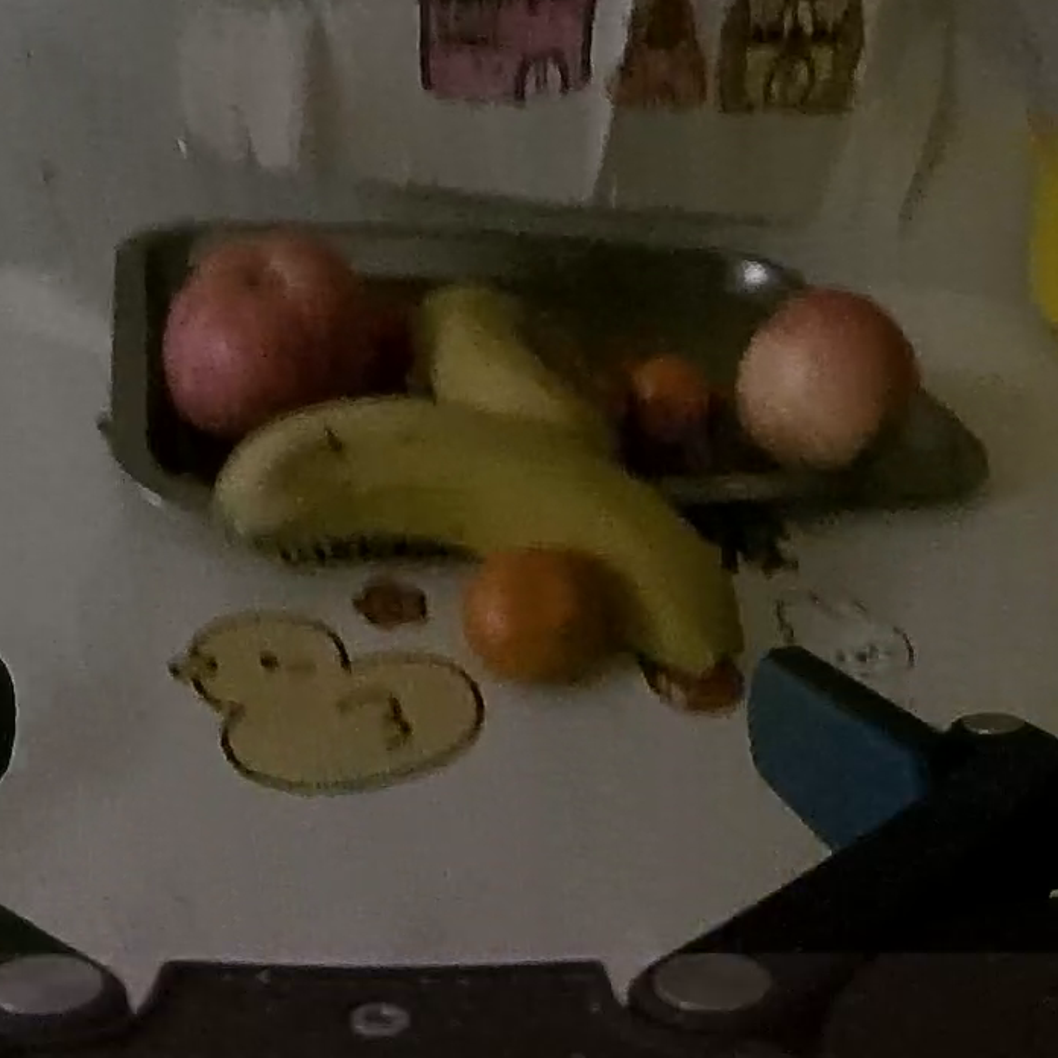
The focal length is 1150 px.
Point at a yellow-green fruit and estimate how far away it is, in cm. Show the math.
Pixel: (338, 478)
Opposite edges: (246, 440), (730, 582)
Size in pixels = sqrt((730 - 246)^2 + (582 - 440)^2) = 504 px
True size ≈ 13.0 cm
Distance = focal length * true size / size in pixels = 1150 * 13.0 / 504 = 29.7 cm
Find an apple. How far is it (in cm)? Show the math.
Pixel: (271, 327)
Opposite edges: (162, 367), (365, 289)
Size in pixels = sqrt((365 - 162)^2 + (367 - 289)^2) = 217 px
True size ≈ 6.6 cm
Distance = focal length * true size / size in pixels = 1150 * 6.6 / 217 = 35.0 cm
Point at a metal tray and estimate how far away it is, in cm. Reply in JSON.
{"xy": [634, 300], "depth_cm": 50.1}
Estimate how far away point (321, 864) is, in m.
0.22
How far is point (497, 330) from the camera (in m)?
0.36
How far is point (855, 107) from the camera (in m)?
0.52
